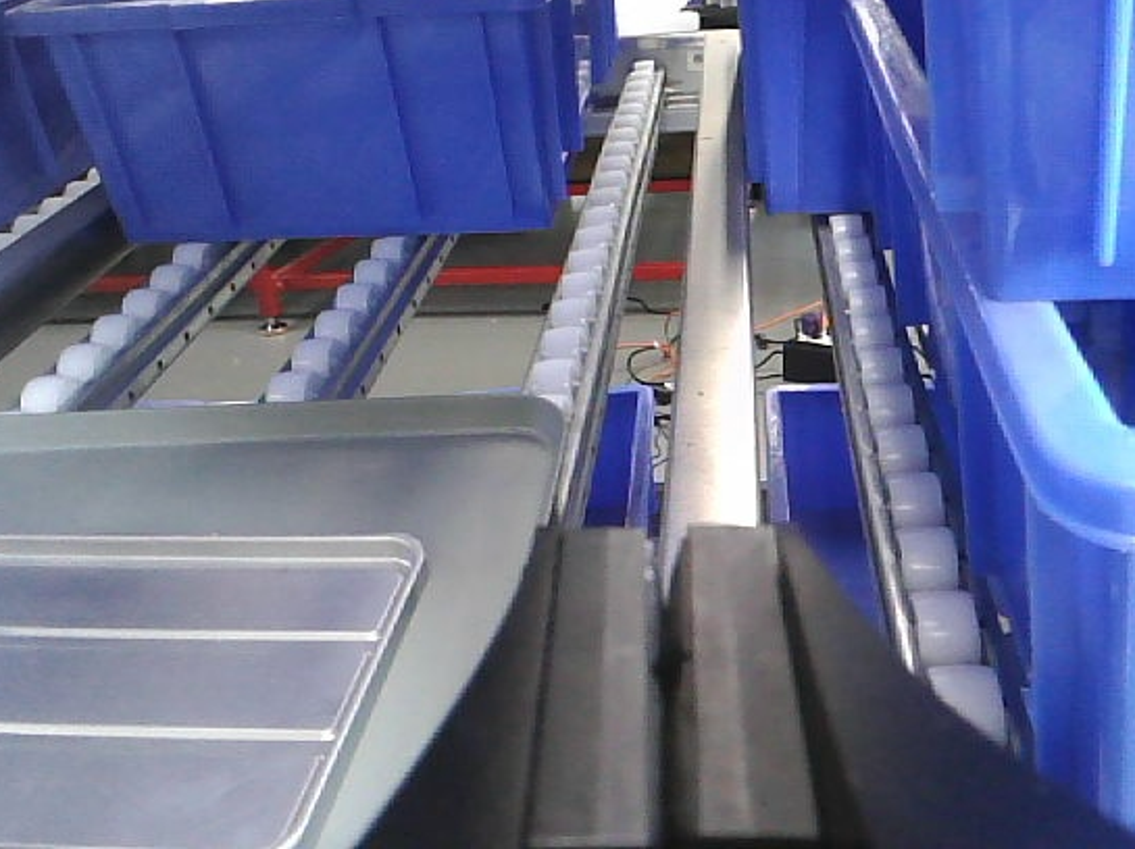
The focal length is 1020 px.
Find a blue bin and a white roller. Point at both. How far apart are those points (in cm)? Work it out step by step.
Blue bin: at (350, 69), depth ≈ 64.9 cm
White roller: at (942, 610), depth ≈ 40.3 cm
Gap in the image plane ≈ 40.7 cm
Depth gap = 64.9 − 40.3 = 24.6 cm
Total distance = √(gap in the image plane² + depth gap²) = √(40.7² + 24.6²) = 47.6 cm
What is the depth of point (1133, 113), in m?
0.236
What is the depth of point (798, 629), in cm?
9.3
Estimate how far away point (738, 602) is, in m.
0.099
